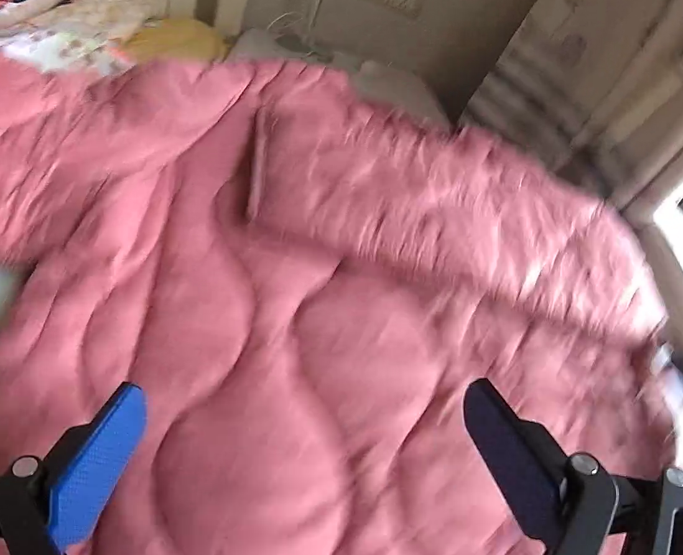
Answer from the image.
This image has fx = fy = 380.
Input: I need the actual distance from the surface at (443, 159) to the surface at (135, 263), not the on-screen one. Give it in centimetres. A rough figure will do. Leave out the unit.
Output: 25
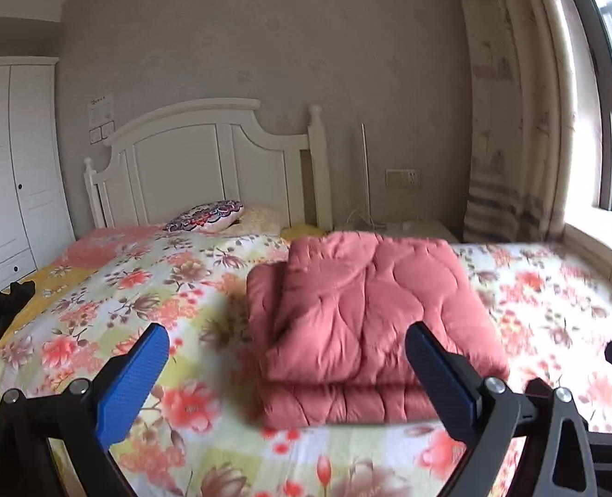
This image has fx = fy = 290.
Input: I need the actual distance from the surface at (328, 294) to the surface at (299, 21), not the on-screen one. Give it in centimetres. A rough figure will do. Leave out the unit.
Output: 138
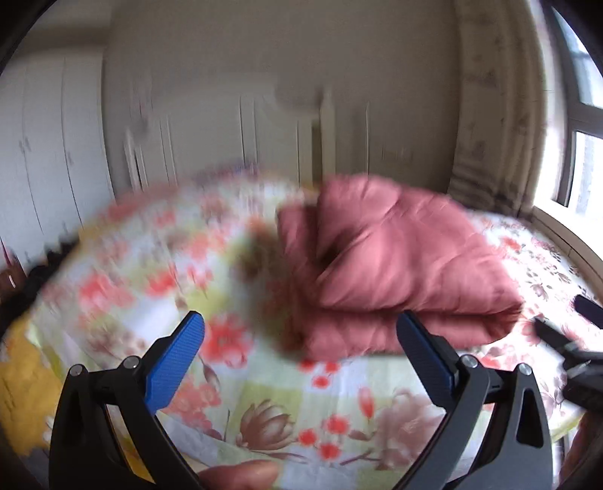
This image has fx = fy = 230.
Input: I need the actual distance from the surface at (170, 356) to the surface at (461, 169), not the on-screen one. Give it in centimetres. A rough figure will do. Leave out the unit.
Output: 117
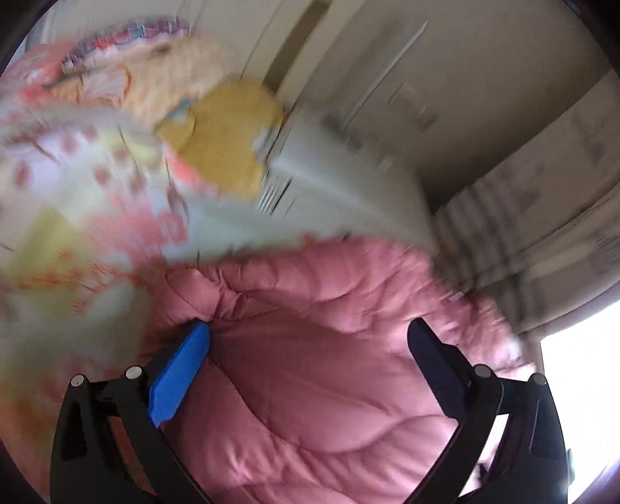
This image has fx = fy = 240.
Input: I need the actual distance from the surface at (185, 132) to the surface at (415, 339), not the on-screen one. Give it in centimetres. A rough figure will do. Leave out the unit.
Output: 55
